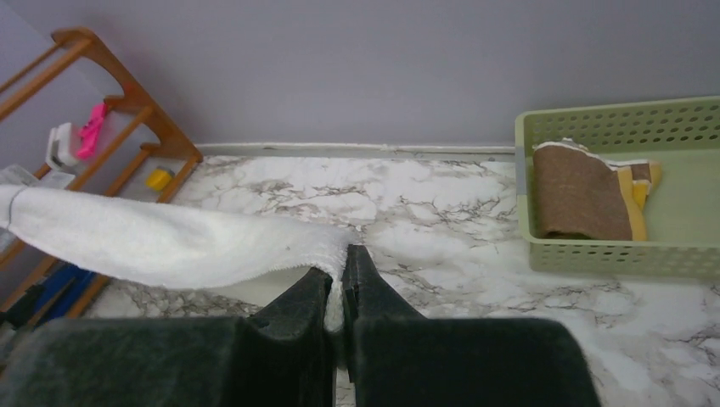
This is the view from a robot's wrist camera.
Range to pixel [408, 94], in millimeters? 558
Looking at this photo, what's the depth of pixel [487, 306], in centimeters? 44.3
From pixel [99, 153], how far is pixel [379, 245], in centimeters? 52.2
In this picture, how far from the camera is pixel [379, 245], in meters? 0.539
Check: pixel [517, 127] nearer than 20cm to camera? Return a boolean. false
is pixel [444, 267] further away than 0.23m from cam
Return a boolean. true
